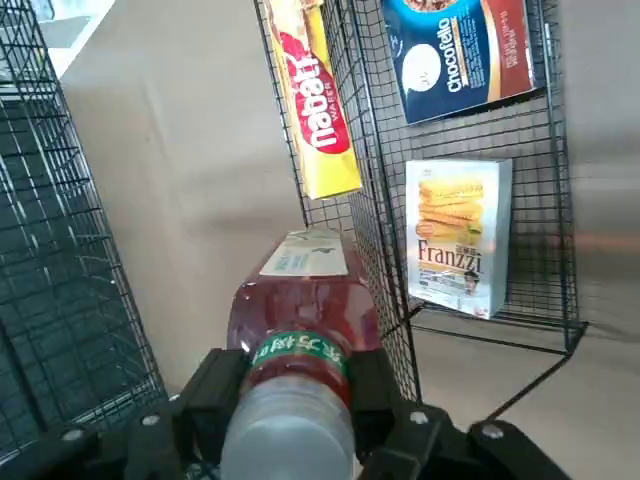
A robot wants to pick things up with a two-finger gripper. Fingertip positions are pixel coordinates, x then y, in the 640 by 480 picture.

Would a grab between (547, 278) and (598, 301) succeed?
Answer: Yes

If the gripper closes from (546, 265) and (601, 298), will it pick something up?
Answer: Yes

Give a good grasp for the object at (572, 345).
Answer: [[552, 267], [594, 286]]

